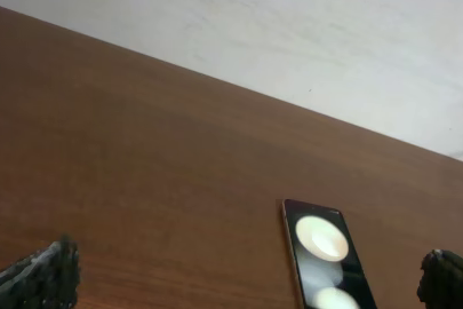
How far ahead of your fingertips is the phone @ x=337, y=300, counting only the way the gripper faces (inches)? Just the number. 5.9
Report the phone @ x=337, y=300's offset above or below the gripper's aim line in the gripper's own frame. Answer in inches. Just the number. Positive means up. -7.5
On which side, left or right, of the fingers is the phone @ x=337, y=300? right
